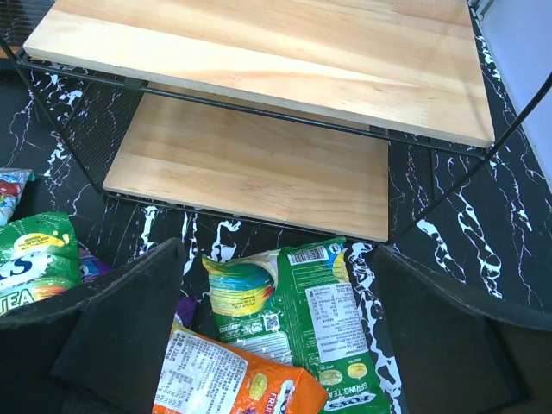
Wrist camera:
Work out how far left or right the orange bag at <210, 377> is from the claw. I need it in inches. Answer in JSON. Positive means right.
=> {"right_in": -1.9}
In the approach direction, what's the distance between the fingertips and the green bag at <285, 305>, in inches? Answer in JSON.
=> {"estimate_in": 1.6}
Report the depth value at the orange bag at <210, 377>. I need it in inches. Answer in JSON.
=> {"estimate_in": 9.3}
